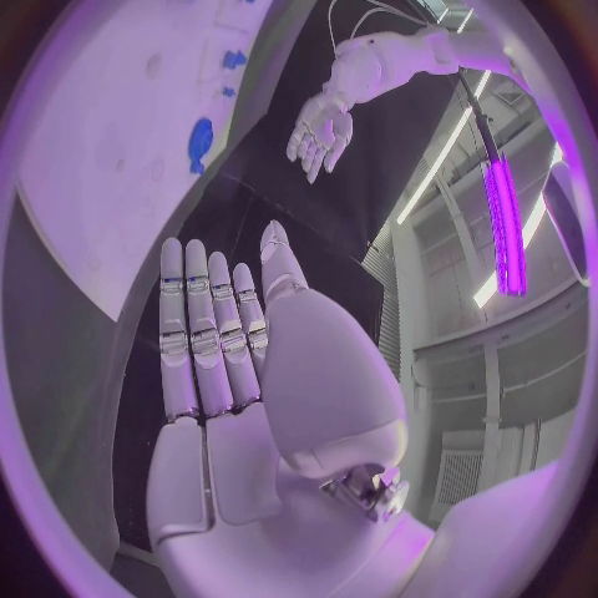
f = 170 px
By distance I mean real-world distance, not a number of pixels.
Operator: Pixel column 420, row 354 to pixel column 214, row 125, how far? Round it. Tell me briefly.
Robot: Close to 2.2 m.
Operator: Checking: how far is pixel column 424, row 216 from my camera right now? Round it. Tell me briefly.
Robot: I'd say 2.4 m.
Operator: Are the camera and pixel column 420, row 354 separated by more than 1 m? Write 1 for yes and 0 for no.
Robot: 1
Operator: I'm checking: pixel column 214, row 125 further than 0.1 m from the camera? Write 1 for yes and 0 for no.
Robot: 1
